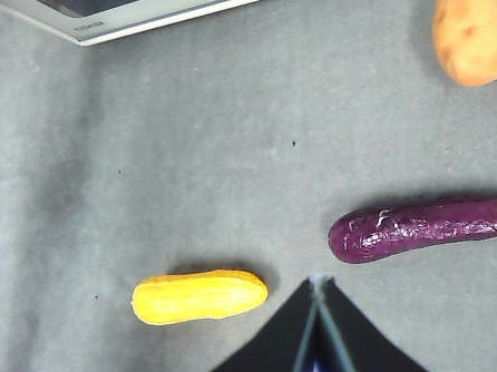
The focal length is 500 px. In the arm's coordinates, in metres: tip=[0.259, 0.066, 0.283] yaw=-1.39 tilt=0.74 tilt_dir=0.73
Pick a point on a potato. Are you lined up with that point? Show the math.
Potato: pixel (480, 8)
Where the gripper would land if lowered vertically: (476, 310)
Gap right in the picture ≈ 0.025 m
Gap up in the picture ≈ 0.205 m
Picture right, in the arm's axes = (cos(yaw), sin(yaw)) = (cos(-1.39), sin(-1.39)) = (0.180, -0.984)
Picture up, in the arm's axes = (-sin(yaw), cos(yaw)) = (0.984, 0.180)
Move = gap right · picture right + gap up · picture up = 0.025 · (0.180, -0.984) + 0.205 · (0.984, 0.180) = (0.206, 0.012) m
New position = tip + move = (0.259, 0.066) + (0.206, 0.012) = (0.465, 0.078) m
Distance to move = √(0.206² + 0.012²) = 0.206 m
Lined up (within 0.02 m)? 0.206 ≥ 0.02, so no
